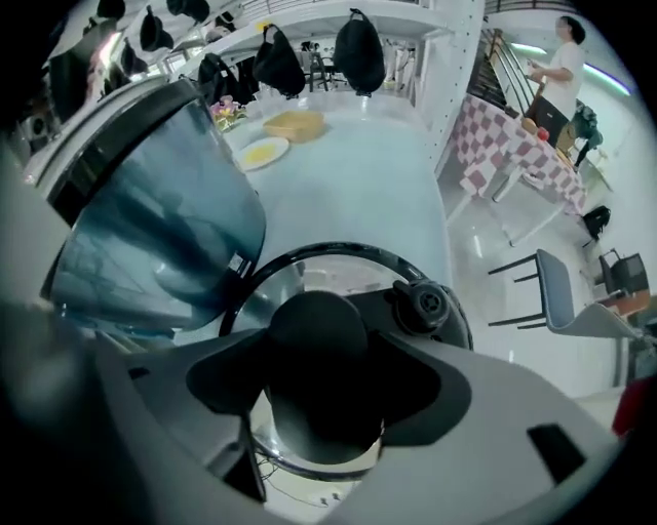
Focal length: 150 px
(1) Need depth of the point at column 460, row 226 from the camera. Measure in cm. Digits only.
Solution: 95.6
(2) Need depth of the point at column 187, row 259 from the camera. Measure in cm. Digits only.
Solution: 10.3
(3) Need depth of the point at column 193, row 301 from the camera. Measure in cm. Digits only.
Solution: 12.5
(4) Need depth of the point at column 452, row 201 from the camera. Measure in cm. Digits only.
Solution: 104.7
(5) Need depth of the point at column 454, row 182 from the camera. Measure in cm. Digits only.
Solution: 112.0
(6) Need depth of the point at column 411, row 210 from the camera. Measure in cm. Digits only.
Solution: 22.8
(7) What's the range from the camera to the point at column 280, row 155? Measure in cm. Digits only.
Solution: 31.6
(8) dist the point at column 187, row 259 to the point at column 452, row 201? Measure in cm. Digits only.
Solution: 157.7
